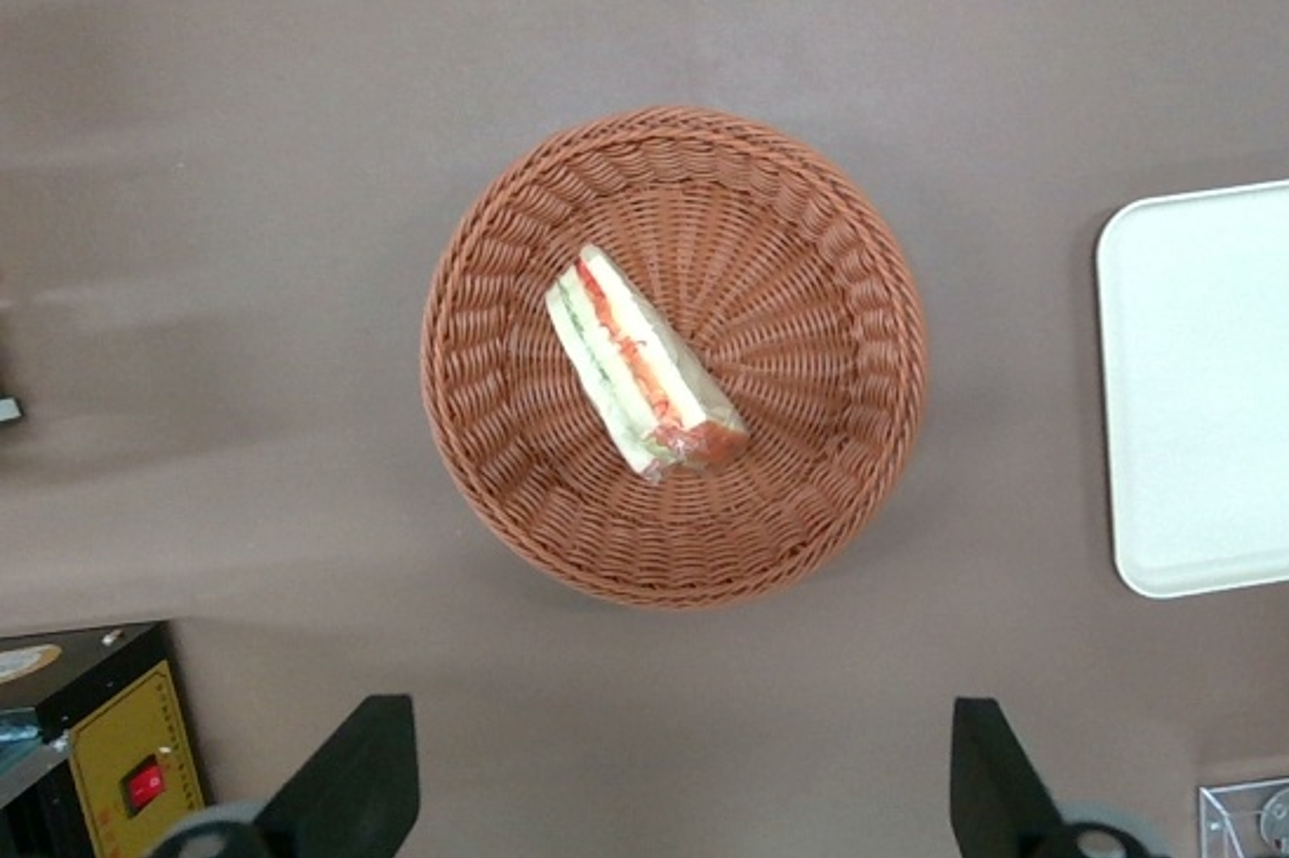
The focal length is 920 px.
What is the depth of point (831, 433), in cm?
57.9
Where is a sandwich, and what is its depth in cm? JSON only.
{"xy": [638, 370], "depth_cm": 48.3}
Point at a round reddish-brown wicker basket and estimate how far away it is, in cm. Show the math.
Location: (822, 245)
Edge pixels: (496, 181), (852, 537)
Apparent span = sqrt((852 - 496)^2 + (537 - 181)^2) = 503 px
Physical span: about 29.0 cm
Depth = focal length * physical span / apparent span = 920 * 29.0 / 503 = 53.0 cm
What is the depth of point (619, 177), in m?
0.54
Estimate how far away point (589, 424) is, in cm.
57.7
